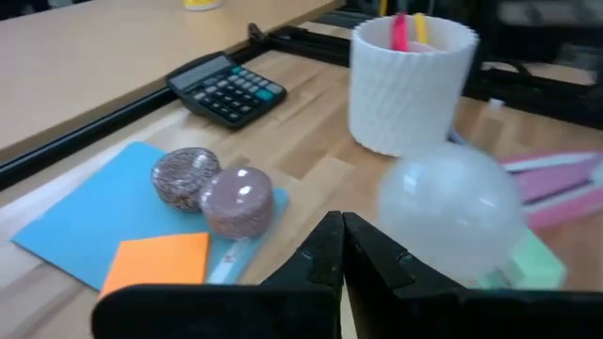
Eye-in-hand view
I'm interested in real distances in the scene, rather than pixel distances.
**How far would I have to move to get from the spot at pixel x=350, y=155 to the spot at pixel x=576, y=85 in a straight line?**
Estimated: 314 mm.

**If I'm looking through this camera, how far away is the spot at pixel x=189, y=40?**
About 672 mm from the camera.

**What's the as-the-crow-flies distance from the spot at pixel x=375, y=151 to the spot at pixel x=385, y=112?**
It's about 53 mm.

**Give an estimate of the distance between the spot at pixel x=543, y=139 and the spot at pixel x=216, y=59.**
I'd say 463 mm.

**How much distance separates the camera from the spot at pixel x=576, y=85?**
About 390 mm from the camera.

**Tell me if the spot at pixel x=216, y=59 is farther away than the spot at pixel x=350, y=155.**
yes

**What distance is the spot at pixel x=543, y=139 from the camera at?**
Roughly 361 mm from the viewpoint.

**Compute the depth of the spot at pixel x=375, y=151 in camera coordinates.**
349 mm or so.

